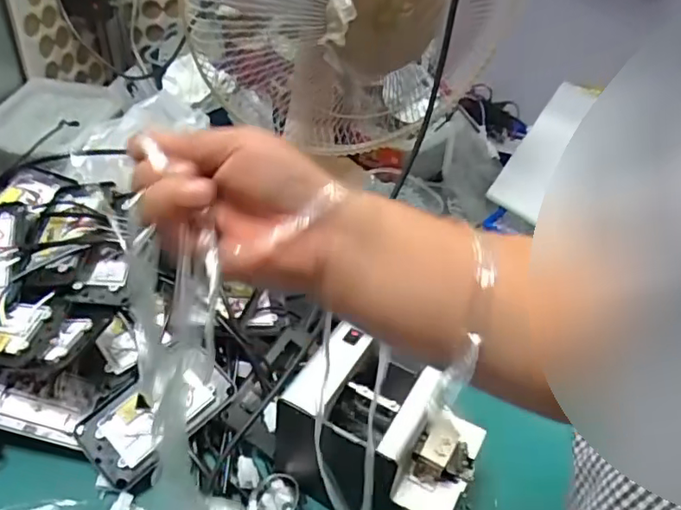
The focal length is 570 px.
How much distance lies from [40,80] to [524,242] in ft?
3.13

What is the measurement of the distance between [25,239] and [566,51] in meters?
1.07

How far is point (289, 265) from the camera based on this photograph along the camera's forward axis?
0.947 ft

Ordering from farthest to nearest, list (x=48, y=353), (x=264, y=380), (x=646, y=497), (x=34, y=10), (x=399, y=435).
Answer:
(x=34, y=10), (x=264, y=380), (x=48, y=353), (x=399, y=435), (x=646, y=497)

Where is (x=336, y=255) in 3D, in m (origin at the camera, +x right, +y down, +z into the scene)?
(-0.002, 0.001, 0.291)

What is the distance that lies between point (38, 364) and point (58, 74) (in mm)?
704

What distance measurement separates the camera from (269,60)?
1036mm

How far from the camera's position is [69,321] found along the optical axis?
614 millimetres

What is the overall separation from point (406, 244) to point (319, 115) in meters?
0.47

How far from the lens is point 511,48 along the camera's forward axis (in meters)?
1.05

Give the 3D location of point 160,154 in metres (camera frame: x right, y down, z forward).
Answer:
(-0.093, -0.052, 0.296)

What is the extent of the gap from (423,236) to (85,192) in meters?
0.55

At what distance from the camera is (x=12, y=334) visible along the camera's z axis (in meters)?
0.60

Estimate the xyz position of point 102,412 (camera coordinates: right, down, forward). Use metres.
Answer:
(-0.255, 0.169, 0.600)

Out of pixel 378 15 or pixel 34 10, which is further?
pixel 34 10

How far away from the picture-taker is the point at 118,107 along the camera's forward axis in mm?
1007

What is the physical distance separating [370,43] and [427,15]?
6.8cm

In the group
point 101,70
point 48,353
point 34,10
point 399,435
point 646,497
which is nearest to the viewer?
point 646,497

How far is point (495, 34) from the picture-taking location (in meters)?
0.77

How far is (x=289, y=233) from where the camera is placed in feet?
0.93

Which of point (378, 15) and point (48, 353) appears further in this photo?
point (378, 15)

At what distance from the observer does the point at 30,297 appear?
630 mm
